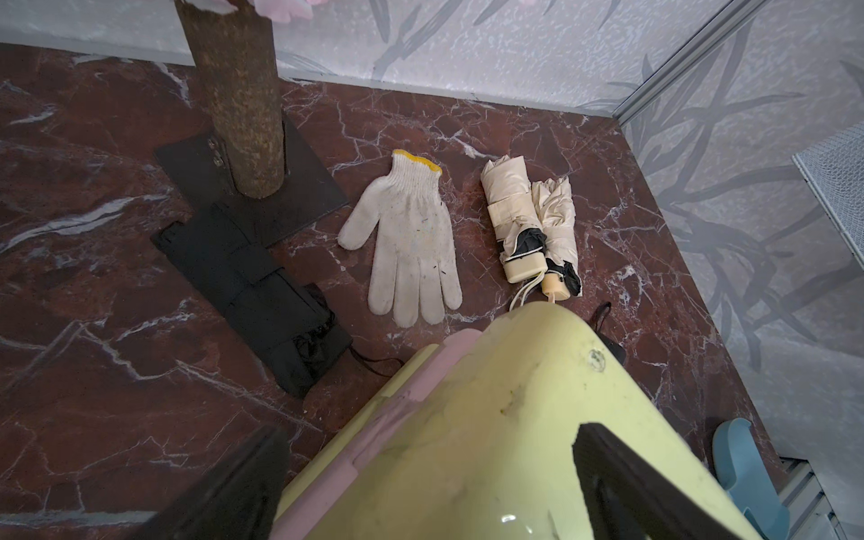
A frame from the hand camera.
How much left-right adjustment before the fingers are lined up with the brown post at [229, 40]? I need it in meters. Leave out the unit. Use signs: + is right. -0.120
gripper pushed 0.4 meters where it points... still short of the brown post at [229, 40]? No.
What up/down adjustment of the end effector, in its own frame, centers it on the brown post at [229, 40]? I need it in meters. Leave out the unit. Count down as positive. -0.121
